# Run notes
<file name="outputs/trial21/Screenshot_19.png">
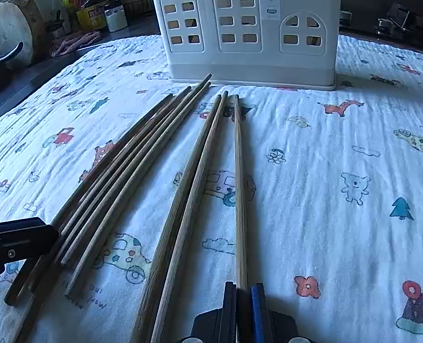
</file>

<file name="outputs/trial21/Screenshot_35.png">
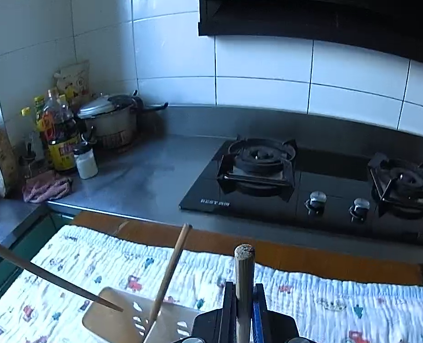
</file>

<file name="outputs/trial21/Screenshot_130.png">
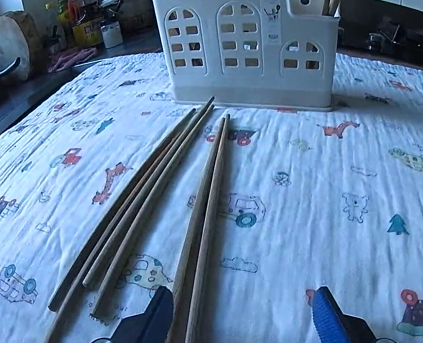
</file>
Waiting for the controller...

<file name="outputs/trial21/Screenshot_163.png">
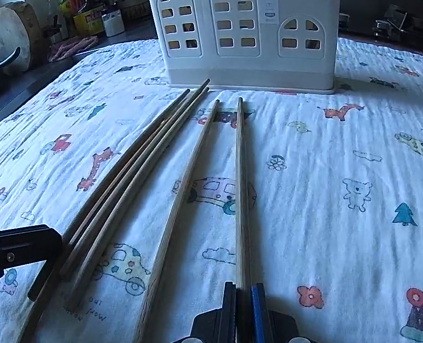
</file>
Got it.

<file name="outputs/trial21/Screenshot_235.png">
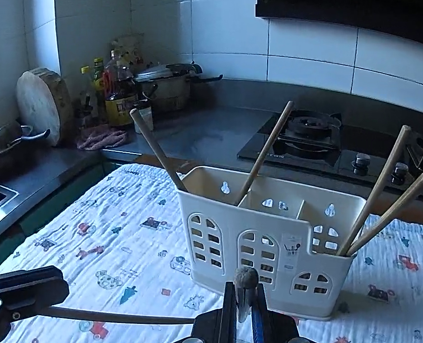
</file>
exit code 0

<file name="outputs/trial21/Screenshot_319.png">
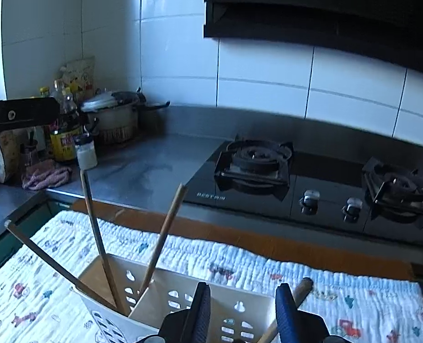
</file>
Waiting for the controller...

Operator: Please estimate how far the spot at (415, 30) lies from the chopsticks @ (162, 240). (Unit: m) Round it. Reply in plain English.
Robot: Approximately 0.91 m.
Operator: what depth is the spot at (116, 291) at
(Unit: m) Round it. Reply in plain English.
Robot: Estimated at 0.28 m.
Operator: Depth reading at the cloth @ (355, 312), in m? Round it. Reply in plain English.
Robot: Depth: 0.35 m.
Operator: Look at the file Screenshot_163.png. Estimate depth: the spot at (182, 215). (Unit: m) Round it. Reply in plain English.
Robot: Maybe 0.16 m.
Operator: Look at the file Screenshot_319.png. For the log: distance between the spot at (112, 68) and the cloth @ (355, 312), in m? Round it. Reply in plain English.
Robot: Around 1.21 m, point to point.
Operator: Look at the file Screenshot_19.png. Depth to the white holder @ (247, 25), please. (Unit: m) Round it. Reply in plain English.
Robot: Looks like 0.25 m.
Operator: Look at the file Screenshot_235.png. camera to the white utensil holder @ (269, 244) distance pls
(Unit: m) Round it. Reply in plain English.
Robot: Roughly 0.26 m from the viewpoint.
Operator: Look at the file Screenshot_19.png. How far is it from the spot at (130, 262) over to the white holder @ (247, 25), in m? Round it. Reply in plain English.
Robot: About 0.23 m apart.
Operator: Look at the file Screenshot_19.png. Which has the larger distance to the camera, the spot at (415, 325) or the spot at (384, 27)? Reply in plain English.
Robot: The spot at (384, 27), by depth.
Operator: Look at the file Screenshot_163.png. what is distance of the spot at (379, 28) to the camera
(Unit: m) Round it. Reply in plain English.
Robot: The depth is 0.55 m.
